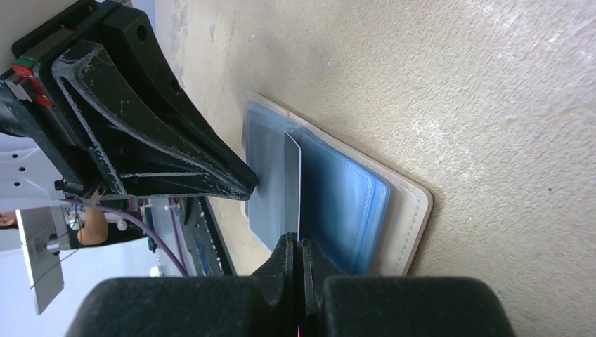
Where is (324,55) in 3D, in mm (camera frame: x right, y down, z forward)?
(10, -57, 149)

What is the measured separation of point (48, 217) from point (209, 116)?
3.895 feet

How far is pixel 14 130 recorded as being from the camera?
0.165 meters

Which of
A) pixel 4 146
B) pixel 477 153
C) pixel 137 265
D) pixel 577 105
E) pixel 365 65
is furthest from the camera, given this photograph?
pixel 137 265

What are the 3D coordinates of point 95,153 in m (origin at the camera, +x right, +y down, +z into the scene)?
(-0.113, -0.011, 0.165)

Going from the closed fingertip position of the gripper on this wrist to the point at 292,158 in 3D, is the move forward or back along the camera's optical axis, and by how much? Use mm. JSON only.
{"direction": "forward", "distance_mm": 19}

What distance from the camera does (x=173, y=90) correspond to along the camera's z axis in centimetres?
17.4

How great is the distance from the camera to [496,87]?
0.085m

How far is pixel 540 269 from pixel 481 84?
0.054 meters

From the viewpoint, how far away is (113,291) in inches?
1.26

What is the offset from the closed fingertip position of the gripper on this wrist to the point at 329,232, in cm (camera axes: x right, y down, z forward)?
(1.5, 0.3, 0.2)

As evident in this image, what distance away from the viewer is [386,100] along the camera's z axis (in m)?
0.120

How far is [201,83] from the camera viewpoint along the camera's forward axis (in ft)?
1.120

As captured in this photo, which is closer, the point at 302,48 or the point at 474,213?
the point at 474,213

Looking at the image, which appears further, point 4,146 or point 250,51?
point 4,146

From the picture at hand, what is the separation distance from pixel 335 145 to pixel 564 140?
8.9 centimetres

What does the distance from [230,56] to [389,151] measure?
19.0cm

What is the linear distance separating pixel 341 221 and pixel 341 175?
2.2 centimetres

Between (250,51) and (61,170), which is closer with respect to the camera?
(61,170)

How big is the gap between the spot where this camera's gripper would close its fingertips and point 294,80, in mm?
83

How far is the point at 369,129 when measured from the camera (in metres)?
0.130

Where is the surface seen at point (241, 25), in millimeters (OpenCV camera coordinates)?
(-47, -112, 231)

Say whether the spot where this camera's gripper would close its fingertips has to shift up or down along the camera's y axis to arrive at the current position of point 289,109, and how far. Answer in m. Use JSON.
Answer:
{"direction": "up", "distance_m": 0.064}

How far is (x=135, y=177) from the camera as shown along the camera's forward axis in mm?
193

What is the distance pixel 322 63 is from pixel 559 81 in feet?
0.326

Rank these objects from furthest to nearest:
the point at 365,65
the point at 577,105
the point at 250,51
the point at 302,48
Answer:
1. the point at 250,51
2. the point at 302,48
3. the point at 365,65
4. the point at 577,105

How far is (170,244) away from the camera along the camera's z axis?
25.73 inches
